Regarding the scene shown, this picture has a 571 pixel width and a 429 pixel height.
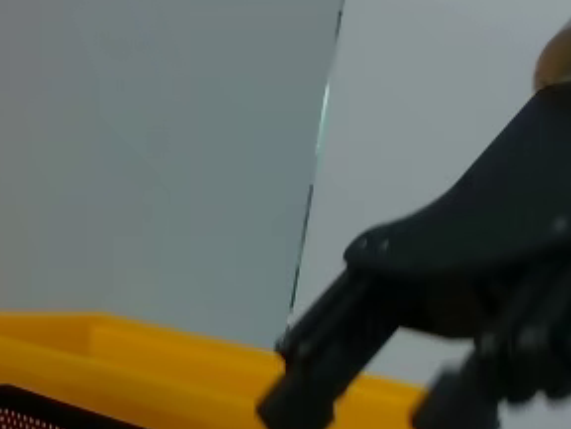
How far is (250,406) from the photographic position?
1.317ft

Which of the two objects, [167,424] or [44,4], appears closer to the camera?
[167,424]

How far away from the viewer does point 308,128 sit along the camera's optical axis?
0.920 m

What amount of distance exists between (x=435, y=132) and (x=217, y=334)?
227 mm

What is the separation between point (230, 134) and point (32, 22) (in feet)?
0.711

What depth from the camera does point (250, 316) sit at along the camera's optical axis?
2.897 feet

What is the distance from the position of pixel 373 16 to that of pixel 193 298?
27.1cm

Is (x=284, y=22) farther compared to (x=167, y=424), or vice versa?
(x=284, y=22)

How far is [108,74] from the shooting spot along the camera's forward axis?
695mm

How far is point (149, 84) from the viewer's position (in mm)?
733

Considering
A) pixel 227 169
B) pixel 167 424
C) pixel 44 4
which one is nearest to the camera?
pixel 167 424

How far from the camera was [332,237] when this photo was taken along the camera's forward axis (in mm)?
934

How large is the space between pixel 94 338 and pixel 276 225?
0.322 meters

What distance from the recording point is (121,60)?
0.705 metres

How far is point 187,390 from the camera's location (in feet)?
1.358

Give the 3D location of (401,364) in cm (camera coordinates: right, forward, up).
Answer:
(8.8, 92.0, -11.4)

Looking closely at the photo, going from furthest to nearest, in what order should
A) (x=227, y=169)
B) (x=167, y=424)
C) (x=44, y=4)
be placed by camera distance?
(x=227, y=169) > (x=44, y=4) > (x=167, y=424)

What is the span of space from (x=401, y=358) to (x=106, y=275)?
0.951ft

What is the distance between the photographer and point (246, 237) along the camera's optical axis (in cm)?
86.1

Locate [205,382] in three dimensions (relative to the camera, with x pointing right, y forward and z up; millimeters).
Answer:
(-37, 559, -78)

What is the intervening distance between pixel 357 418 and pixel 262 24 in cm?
38.8

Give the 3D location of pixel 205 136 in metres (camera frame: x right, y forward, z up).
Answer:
(-0.053, 0.795, 0.051)
